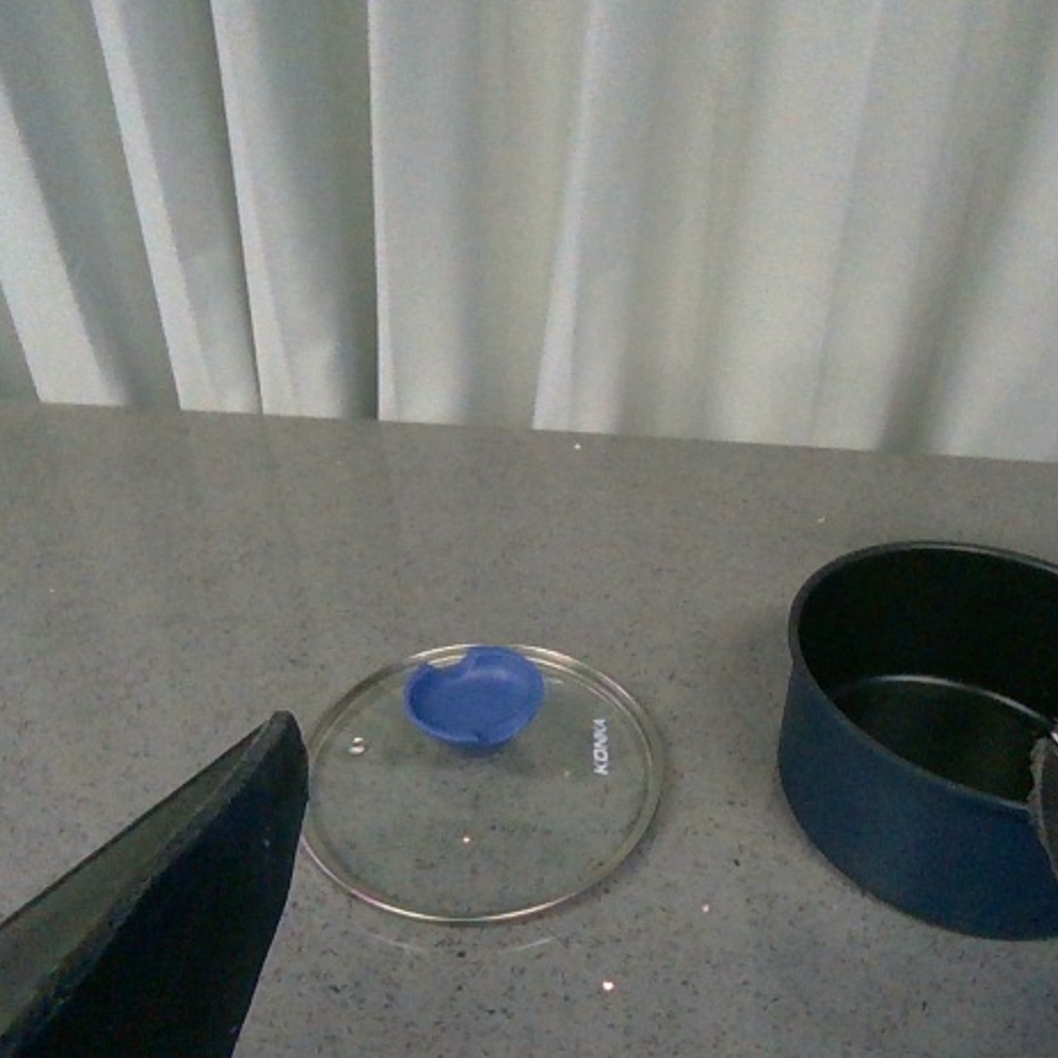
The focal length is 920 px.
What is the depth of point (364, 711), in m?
0.45
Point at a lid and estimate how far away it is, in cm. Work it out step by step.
Location: (485, 780)
Endpoints: (478, 921), (489, 647)
Apparent size = √((489 - 478)² + (921 - 647)²) = 274 px
Real size ≈ 11.7 cm
Depth = focal length × real size / apparent size = 920 × 11.7 / 274 = 39.3 cm
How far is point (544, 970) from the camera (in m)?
0.34
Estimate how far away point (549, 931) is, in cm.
35.0
